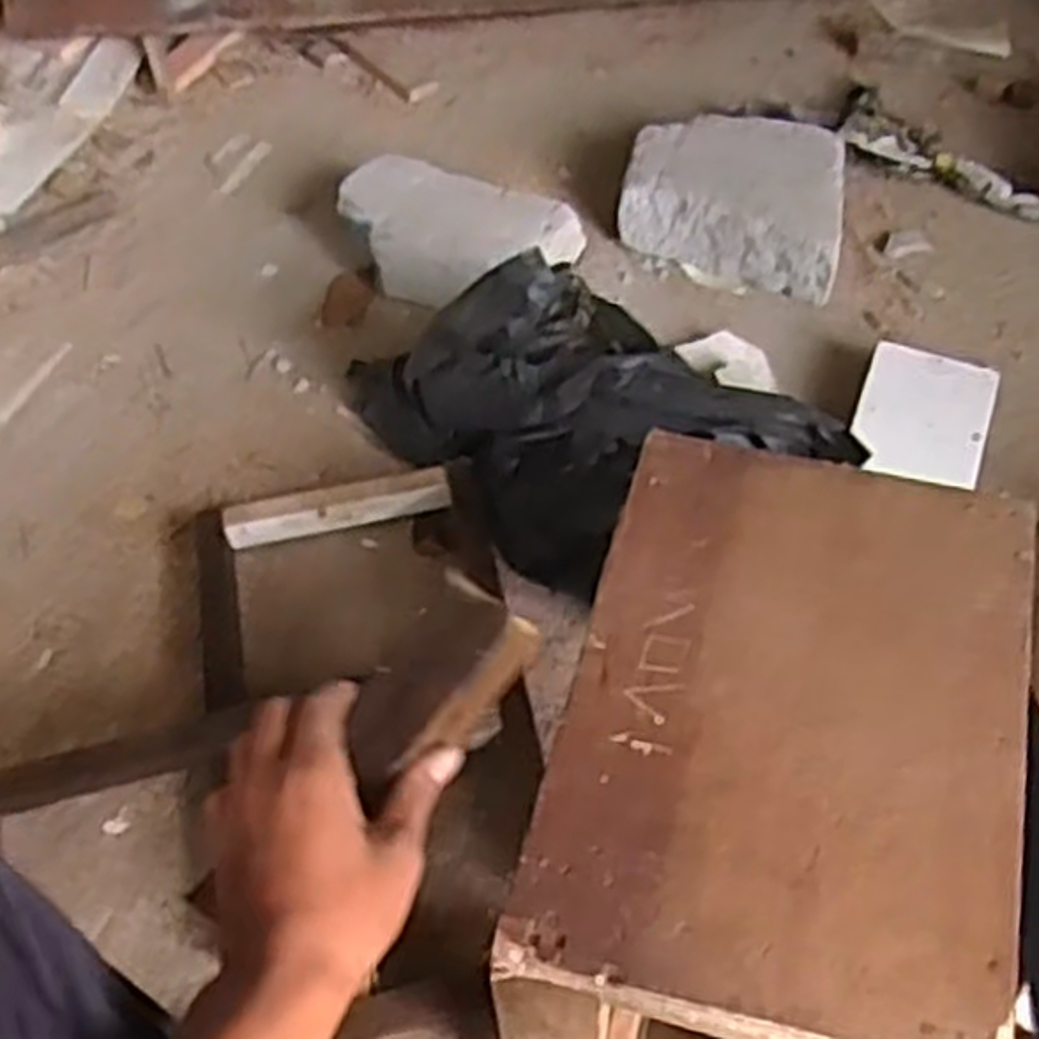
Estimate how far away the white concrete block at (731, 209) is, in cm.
115.4
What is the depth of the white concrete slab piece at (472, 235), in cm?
109.7
